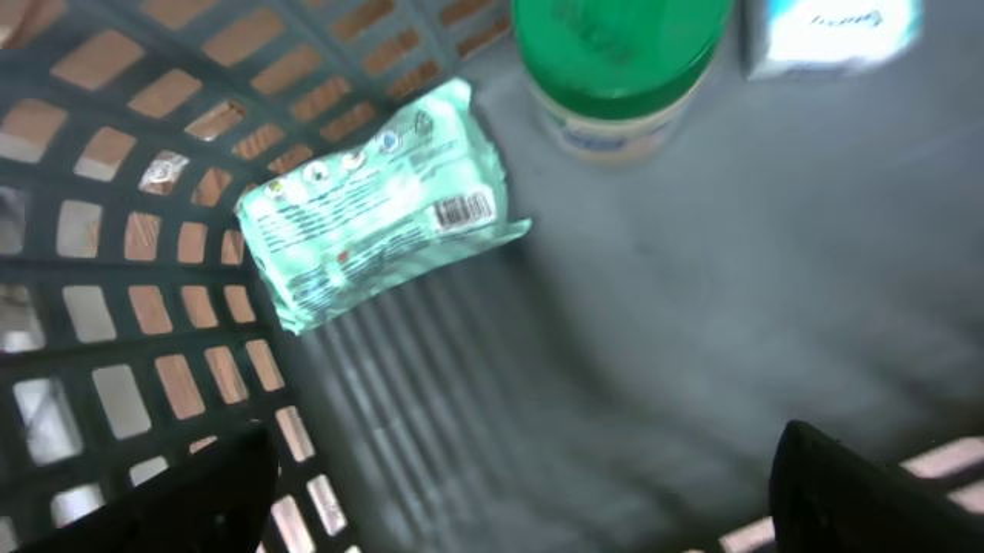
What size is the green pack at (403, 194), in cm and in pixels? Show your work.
Actual size ≈ 12.1 cm
Opposite edges: (256, 261), (498, 152)
Apparent size = √((498 − 256)² + (261 − 152)²) = 265 px
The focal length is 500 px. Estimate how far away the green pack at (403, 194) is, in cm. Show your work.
Depth = focal length × actual size / apparent size = 500 × 12.1 / 265 = 22.8 cm
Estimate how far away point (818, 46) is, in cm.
19.4
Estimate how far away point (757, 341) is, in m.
0.213
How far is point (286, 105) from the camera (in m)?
0.199
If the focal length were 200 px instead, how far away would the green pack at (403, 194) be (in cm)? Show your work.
Depth = focal length × actual size / apparent size = 200 × 12.1 / 265 = 9.1 cm
